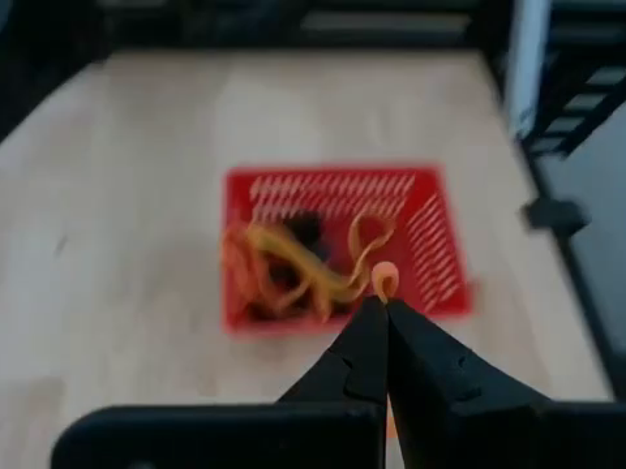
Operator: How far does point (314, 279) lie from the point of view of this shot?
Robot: 26.6 centimeters
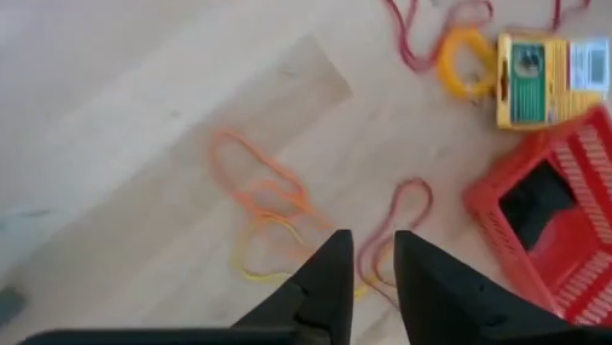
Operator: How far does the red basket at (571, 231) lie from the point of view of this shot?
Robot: 31.4 centimeters
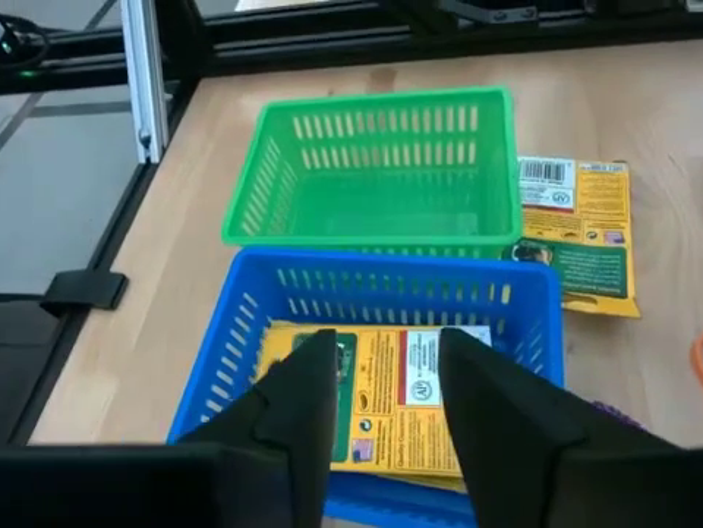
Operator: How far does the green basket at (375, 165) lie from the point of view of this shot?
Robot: 33.0 centimeters
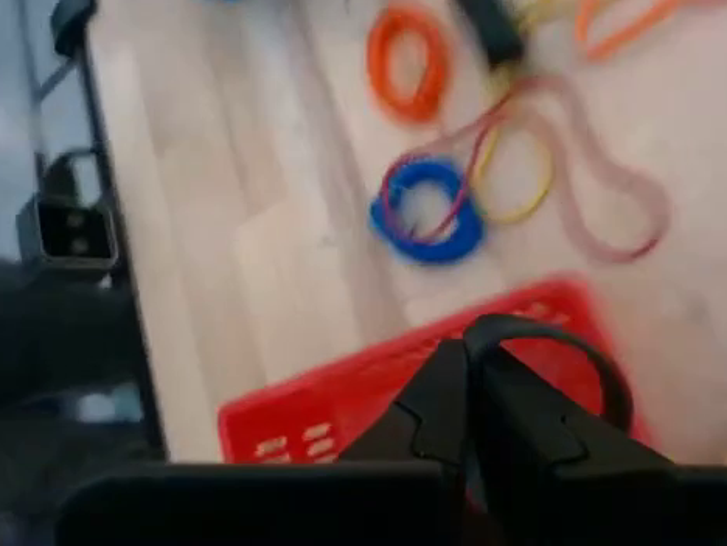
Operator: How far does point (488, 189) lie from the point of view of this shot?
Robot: 20.6 centimeters
